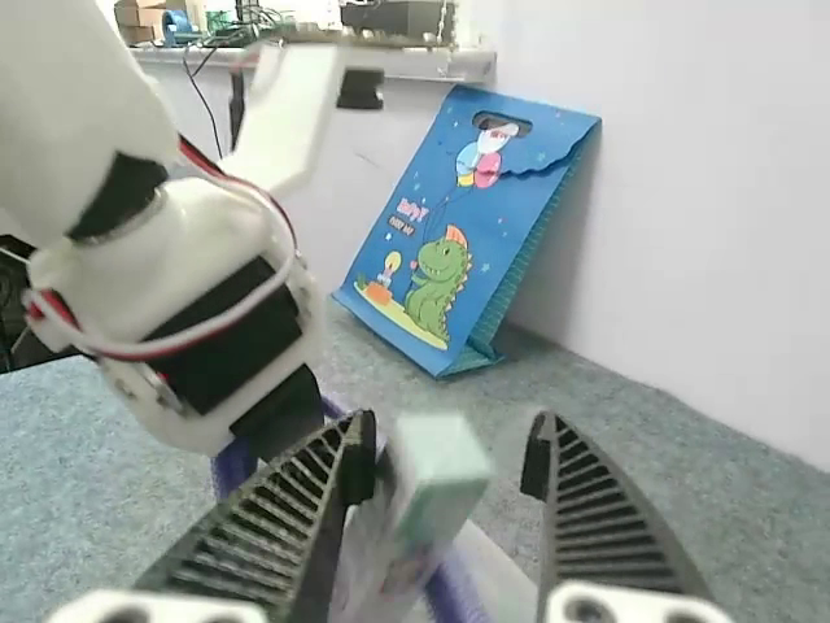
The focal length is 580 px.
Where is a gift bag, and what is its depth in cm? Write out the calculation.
Pixel: (438, 266)
Edge pixels: (405, 354), (511, 98)
Apparent size = √((511 − 405)² + (354 − 98)²) = 277 px
Physical size ≈ 26.8 cm
Distance = focal length × physical size / apparent size = 580 × 26.8 / 277 = 56.1 cm
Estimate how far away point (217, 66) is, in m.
1.065
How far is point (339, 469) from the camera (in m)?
0.112
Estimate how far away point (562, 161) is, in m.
0.512
